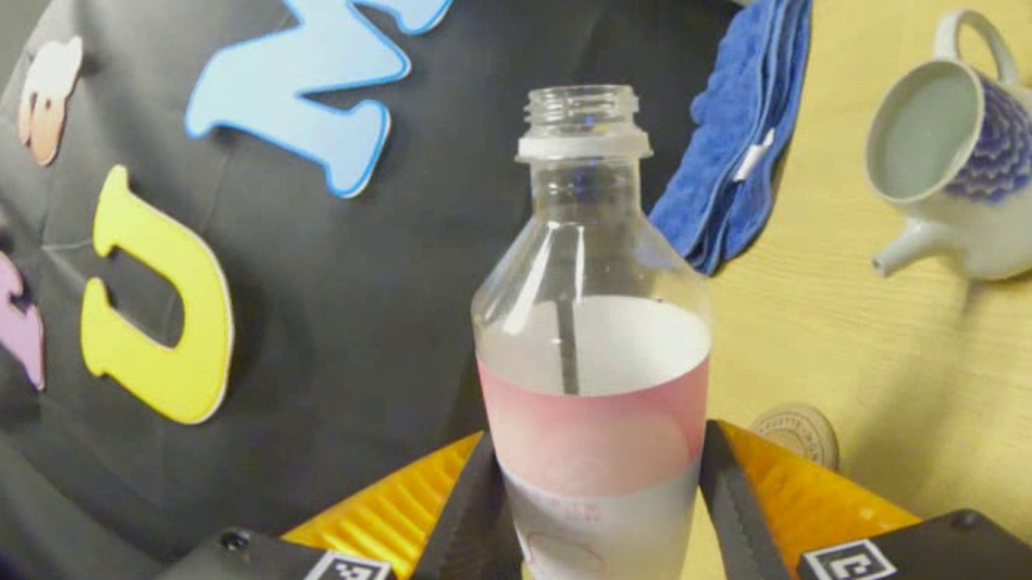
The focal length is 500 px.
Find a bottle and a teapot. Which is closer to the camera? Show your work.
Bottle: at (592, 352), depth ≈ 9.5 cm
Teapot: at (978, 173), depth ≈ 11.9 cm
Comparison: 9.5 < 11.9
Answer: bottle
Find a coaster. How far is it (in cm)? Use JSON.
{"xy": [799, 429], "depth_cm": 22.6}
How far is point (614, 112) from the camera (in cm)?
10.1
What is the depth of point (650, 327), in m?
0.097
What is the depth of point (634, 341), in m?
0.096
